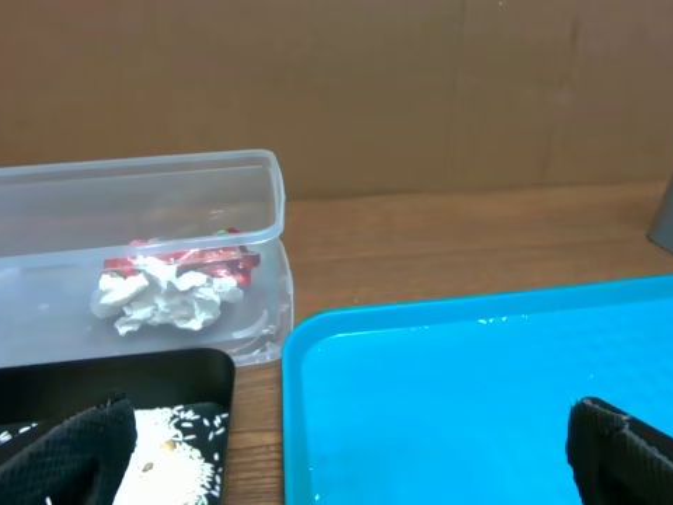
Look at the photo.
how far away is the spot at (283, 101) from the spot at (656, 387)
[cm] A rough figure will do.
47 cm

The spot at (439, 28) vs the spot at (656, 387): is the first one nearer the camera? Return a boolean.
false

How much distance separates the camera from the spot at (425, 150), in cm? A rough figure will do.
60 cm

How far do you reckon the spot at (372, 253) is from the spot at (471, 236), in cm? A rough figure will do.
12 cm

